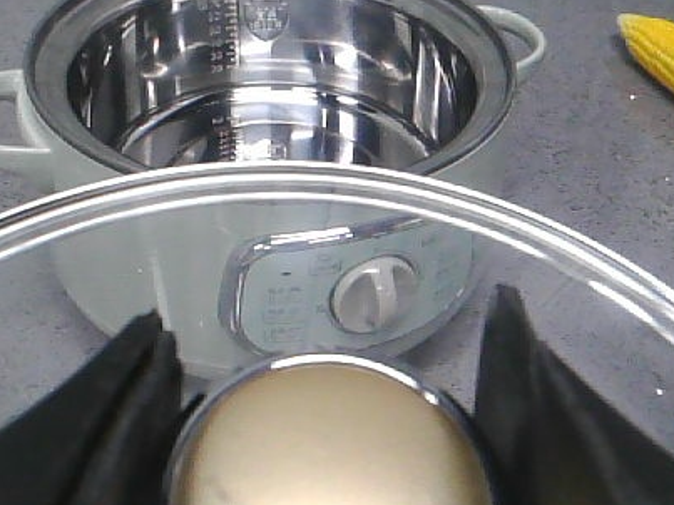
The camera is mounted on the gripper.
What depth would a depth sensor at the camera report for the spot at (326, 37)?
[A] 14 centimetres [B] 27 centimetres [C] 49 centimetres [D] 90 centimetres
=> C
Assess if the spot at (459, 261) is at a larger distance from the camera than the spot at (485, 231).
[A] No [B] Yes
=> B
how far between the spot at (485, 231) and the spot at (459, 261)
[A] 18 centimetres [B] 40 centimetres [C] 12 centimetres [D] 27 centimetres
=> A
